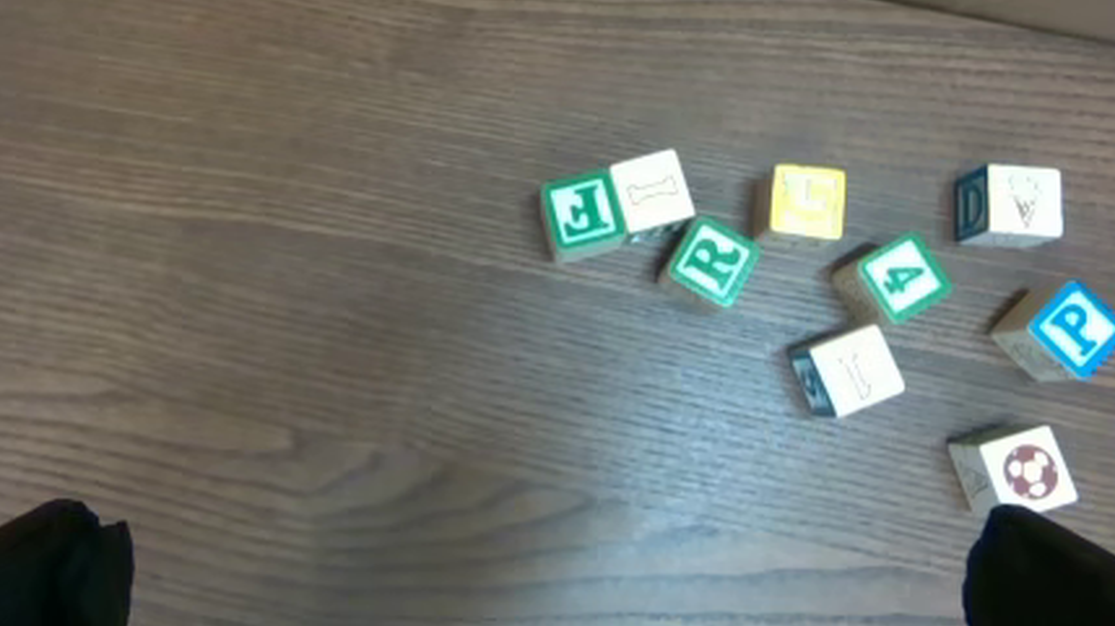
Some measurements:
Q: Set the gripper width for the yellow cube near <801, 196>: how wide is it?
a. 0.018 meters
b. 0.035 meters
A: b.
